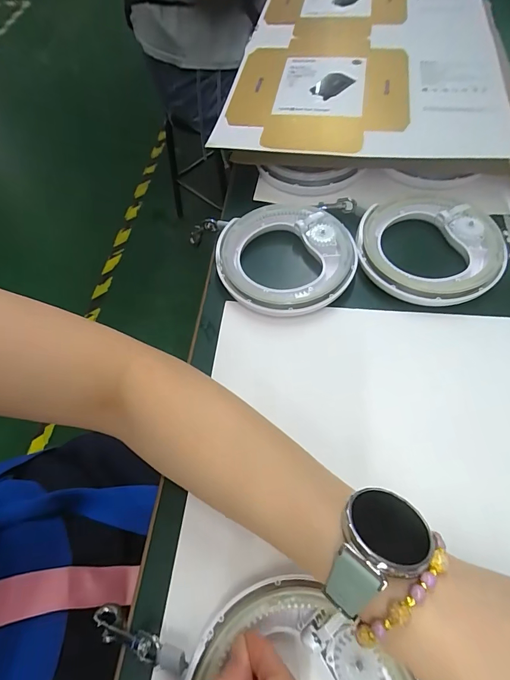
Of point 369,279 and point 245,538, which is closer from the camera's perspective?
point 245,538

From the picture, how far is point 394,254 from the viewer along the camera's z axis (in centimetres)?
39.9

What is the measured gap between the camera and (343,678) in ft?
0.662

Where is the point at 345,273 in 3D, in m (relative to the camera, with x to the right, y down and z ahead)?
(0.081, -0.060, 0.332)

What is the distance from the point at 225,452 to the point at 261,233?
0.839 ft

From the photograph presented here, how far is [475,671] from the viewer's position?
0.141 meters

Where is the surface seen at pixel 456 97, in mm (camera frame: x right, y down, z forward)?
(216, -259, 394)

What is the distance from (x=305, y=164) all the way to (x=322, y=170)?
19mm

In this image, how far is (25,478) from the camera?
0.399m

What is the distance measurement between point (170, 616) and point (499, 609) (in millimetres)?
190

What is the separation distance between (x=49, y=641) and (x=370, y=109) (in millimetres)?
572

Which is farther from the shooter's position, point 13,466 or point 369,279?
point 13,466

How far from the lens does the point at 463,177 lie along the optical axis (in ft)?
1.255

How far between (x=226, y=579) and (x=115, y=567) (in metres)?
0.155

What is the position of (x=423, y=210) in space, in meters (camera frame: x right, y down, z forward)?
(0.169, -0.130, 0.369)

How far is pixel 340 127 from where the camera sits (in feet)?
1.340

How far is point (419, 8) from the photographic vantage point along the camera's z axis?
0.512m

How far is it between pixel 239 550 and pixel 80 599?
15.5 cm

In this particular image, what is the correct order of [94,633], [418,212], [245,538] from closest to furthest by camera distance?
[245,538]
[94,633]
[418,212]

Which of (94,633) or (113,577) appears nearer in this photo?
(94,633)

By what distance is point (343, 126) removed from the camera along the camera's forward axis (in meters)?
0.406

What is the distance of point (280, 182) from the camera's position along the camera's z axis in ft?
1.379

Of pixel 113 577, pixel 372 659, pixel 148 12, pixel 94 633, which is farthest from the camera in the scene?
pixel 148 12
